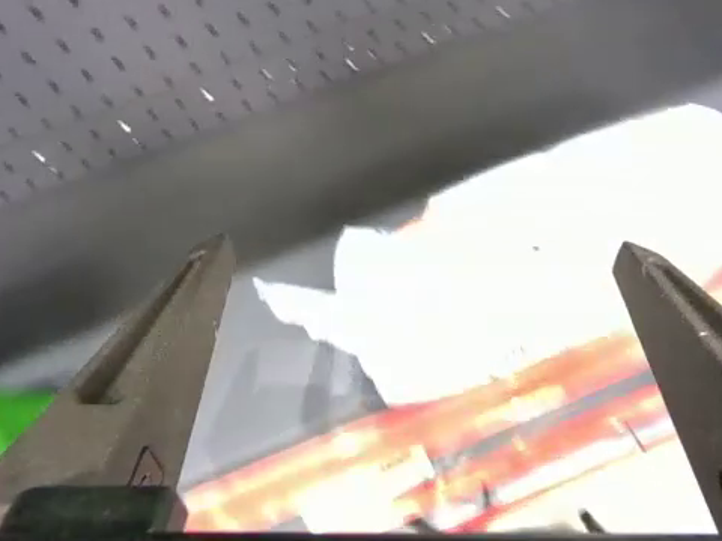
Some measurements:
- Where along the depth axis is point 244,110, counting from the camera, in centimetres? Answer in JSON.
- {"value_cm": 47.2}
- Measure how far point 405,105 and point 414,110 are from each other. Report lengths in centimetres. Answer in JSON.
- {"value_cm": 1.1}
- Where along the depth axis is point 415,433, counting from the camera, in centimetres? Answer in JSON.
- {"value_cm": 30.8}
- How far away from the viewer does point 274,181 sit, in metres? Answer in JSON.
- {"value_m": 0.424}
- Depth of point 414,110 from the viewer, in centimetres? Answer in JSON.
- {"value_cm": 43.5}
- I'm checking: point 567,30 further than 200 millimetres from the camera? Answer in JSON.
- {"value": true}
